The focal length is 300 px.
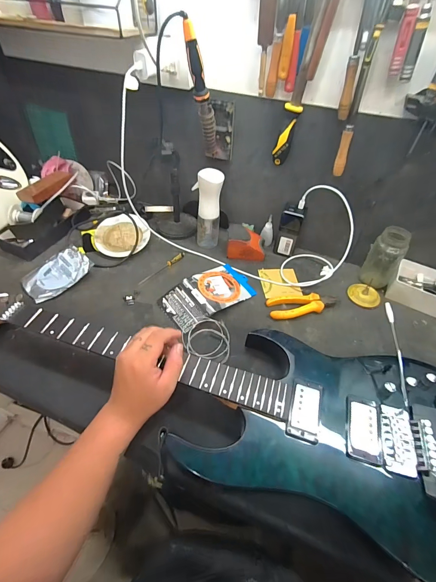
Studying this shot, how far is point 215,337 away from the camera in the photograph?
588 millimetres

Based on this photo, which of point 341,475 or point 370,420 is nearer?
point 341,475

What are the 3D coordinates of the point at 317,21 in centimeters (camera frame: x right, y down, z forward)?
(16.0, -43.5, 47.7)

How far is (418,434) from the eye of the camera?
1.382 ft

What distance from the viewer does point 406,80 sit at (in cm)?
48.7

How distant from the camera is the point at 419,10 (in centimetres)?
42.9

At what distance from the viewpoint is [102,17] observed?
0.528 m

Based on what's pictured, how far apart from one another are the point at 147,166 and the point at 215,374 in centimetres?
62.0

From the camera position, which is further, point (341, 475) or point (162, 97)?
point (162, 97)

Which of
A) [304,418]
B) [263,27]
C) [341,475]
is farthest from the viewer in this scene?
[263,27]

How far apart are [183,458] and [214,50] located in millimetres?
739

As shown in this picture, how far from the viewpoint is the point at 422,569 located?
0.339 m

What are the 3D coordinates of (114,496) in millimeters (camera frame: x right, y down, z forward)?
(-190, 376, 541)

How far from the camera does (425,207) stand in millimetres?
614

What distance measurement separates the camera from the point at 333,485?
1.257 ft

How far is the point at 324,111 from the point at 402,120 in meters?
0.138

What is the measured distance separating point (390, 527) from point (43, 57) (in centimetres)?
112.4

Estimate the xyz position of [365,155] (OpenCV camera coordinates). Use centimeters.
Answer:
(29.9, -27.5, 59.9)

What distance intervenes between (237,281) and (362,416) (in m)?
0.365

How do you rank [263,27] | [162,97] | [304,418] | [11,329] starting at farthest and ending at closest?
1. [162,97]
2. [11,329]
3. [263,27]
4. [304,418]

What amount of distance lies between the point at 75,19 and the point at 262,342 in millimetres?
695

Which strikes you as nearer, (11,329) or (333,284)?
(11,329)

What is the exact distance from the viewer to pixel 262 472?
391mm
